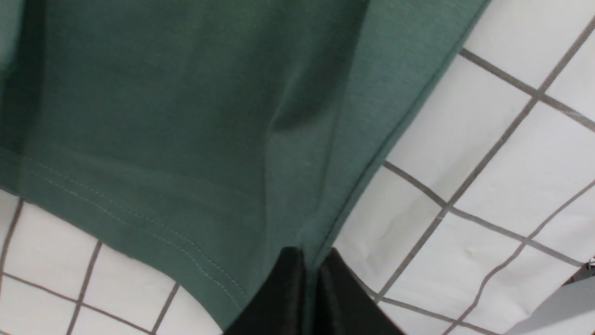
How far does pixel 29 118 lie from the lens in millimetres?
169

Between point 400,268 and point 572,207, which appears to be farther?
point 400,268

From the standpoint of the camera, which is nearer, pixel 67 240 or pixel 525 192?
pixel 525 192

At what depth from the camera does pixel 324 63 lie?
0.463 ft

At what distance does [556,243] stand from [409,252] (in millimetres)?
55

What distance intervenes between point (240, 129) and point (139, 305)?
0.336 ft

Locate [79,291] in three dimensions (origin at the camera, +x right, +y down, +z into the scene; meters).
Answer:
(-0.103, 0.059, 0.201)

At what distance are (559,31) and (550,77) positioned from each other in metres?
0.01

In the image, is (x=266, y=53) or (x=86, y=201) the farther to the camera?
(x=86, y=201)

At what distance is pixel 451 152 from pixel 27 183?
17.0cm

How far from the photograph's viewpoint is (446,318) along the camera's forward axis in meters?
0.18

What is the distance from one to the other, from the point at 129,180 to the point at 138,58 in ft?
0.17

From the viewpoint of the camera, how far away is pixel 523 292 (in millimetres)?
172

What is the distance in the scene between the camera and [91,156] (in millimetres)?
176

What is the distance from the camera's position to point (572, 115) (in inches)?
5.48

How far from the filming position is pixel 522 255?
0.17m

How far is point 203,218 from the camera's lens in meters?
0.18

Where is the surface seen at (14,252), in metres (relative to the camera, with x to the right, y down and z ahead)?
(-0.130, 0.039, 0.195)

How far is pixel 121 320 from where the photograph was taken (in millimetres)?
204

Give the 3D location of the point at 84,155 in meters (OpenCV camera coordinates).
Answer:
(-0.088, -0.005, 0.176)

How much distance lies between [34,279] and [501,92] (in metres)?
0.22
